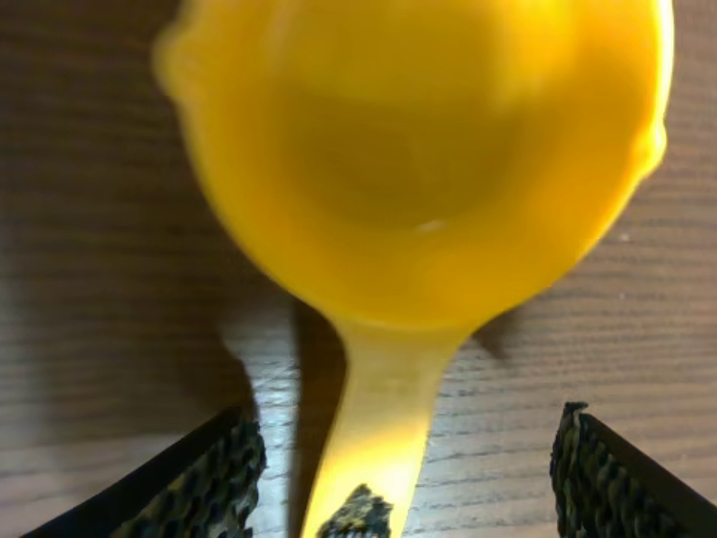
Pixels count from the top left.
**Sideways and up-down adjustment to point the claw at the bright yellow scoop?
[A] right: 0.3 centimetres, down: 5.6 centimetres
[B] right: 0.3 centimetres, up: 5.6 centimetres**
B

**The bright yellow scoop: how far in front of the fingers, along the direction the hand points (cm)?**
1.9 centimetres

